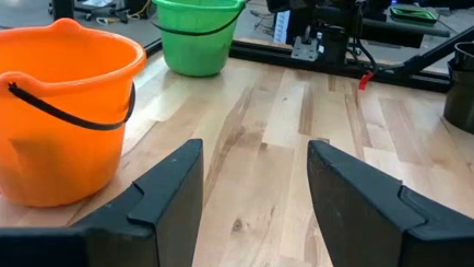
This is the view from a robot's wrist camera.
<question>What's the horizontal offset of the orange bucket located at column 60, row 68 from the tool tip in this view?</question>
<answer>left 19 centimeters</answer>
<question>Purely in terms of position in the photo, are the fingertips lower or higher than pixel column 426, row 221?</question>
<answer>higher</answer>
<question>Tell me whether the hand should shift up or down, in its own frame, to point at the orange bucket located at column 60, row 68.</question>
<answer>down</answer>
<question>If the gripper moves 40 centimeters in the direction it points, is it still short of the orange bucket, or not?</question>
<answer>nope</answer>
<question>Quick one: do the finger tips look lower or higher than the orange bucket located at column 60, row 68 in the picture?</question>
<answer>lower</answer>
